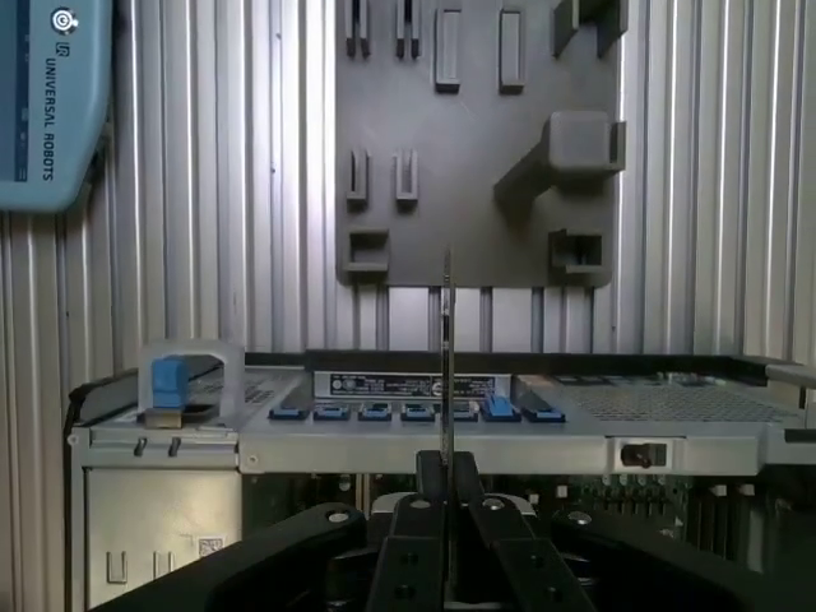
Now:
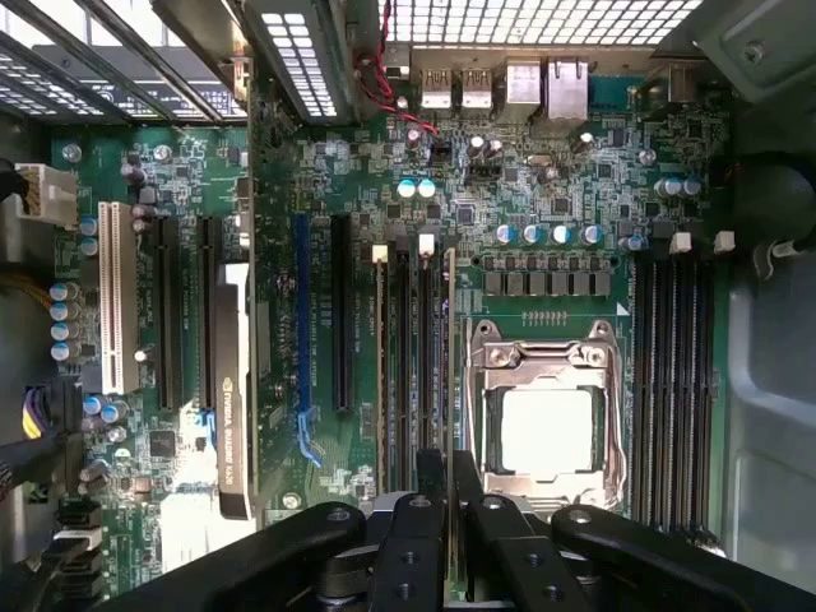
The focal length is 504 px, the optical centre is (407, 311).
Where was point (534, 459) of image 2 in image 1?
out of view
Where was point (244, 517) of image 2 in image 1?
out of view
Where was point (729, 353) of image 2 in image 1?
[748, 550]
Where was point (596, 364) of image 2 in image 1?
hidden
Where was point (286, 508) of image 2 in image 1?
out of view
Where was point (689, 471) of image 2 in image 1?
out of view
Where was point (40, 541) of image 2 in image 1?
out of view
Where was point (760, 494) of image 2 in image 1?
out of view
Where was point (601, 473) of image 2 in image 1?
out of view
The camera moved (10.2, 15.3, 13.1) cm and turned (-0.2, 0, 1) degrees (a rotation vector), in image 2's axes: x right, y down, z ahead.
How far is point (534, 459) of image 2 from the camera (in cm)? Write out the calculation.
In image 1: out of view, so can't triangulate
Depth by eye ≈ 23.5 cm
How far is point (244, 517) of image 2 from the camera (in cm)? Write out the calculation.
In image 1: out of view, so can't triangulate
Depth by eye ≈ 17.3 cm
